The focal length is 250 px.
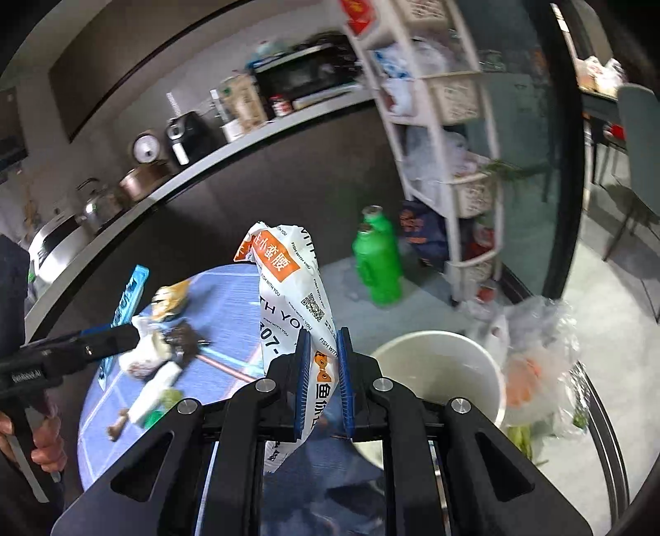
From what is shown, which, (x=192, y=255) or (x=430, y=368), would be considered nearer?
(x=430, y=368)

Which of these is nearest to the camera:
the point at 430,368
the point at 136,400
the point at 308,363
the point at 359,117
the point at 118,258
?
the point at 308,363

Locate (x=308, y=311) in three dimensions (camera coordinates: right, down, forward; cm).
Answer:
(-0.7, 1.6, 11.7)

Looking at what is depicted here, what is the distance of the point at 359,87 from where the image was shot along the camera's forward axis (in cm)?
88.8

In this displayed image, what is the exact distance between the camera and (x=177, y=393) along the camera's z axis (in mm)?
265

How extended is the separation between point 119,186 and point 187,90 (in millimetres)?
666

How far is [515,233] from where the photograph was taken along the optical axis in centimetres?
66.3

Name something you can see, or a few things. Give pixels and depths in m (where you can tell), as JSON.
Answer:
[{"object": "table", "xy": [231, 297], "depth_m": 0.404}, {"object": "clear plastic bag", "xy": [536, 363]}, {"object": "white bin", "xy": [437, 363], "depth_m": 0.351}]

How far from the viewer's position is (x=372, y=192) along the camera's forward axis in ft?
3.650

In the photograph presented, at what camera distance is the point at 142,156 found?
1.138 metres

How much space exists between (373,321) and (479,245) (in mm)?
506

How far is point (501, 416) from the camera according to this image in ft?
0.636

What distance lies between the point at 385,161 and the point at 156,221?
3.691 ft

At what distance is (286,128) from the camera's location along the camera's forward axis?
3.013ft

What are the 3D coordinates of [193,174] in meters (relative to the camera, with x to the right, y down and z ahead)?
(-0.582, -0.466, 0.973)

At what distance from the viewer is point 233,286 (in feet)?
1.399

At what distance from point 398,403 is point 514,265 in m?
0.970

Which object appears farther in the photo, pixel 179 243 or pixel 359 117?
pixel 179 243
